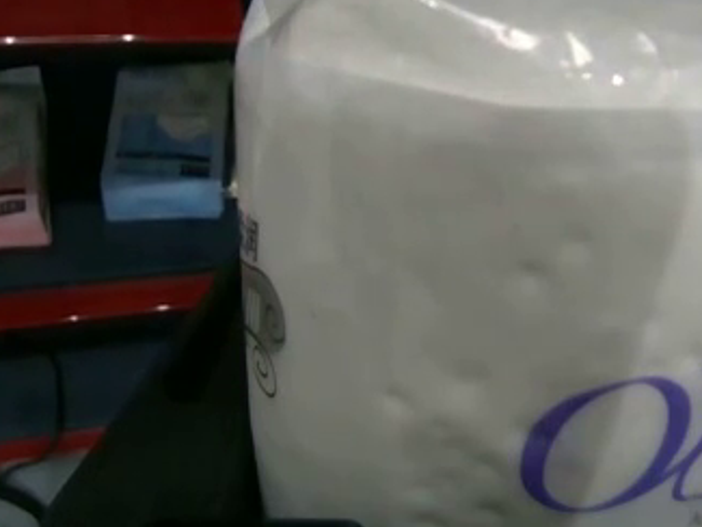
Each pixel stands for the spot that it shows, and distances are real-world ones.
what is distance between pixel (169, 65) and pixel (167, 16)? 0.420 m
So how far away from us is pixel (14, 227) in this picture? 0.747 m
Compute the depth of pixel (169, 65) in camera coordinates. 0.822 m
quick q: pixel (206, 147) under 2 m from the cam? yes
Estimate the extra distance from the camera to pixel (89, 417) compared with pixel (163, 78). 0.260 m
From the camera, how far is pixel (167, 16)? 0.421 m
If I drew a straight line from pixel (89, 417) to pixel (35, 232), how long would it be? 0.414 m
